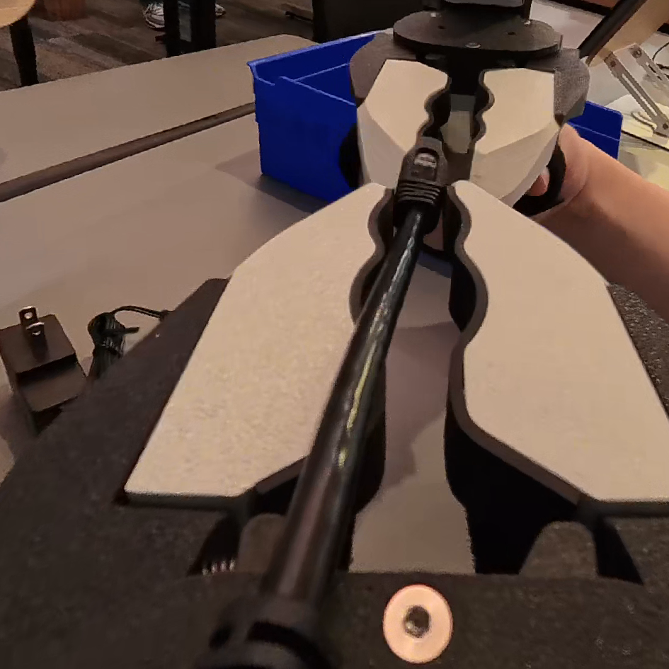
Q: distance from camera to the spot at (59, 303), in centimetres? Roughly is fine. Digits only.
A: 38
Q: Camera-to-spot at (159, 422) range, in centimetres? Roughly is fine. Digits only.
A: 8
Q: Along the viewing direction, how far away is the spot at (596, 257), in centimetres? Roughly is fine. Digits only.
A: 33
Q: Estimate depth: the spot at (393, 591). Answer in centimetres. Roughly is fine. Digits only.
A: 6
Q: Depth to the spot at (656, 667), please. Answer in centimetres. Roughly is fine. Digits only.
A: 5
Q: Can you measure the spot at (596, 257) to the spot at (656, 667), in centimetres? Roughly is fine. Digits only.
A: 32
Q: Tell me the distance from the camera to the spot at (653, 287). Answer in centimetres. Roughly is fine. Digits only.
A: 33
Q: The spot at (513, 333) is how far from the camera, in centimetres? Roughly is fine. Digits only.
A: 8
